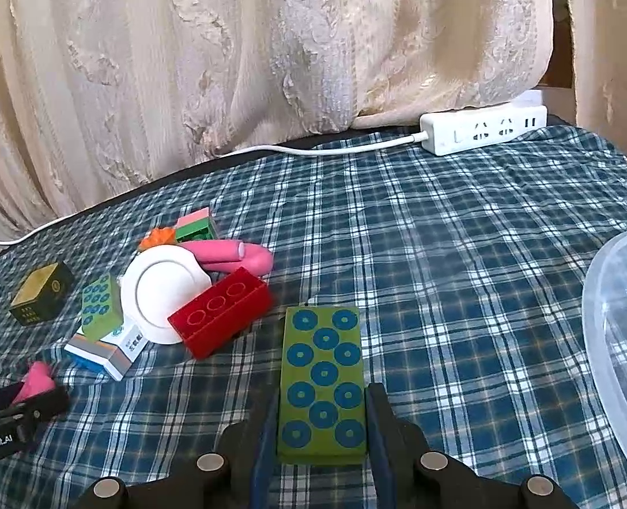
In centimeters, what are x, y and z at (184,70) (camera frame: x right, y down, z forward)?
(-17.5, -25.6, 41.7)

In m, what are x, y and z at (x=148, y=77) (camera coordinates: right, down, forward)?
(-0.232, -0.259, 0.422)

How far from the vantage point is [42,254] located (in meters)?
0.45

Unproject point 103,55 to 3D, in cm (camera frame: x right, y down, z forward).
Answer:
(-29.4, -29.3, 38.1)

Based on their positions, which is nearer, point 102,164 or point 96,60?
point 96,60

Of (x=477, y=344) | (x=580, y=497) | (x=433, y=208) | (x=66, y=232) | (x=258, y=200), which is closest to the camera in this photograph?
(x=580, y=497)

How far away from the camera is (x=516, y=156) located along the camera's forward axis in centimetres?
34.1

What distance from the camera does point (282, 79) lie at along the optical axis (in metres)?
0.40

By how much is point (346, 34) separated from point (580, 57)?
34.6cm

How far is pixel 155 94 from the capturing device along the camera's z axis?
438 millimetres

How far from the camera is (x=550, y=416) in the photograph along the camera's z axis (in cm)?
13.0

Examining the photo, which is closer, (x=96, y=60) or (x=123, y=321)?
(x=123, y=321)

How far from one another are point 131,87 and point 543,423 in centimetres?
58.1

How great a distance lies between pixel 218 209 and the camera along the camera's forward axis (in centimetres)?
38.2

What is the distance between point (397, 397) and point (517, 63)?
1.202 feet

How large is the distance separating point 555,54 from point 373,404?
1.912ft

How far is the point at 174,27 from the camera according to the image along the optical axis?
37.7 centimetres

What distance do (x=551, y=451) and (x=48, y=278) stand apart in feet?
1.47

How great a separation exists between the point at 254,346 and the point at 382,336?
0.255ft

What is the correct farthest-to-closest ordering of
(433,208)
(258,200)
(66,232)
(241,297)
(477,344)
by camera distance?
(66,232)
(258,200)
(433,208)
(241,297)
(477,344)

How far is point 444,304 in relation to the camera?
20.4 cm

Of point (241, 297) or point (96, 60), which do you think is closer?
point (241, 297)

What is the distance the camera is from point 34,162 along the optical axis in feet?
1.59
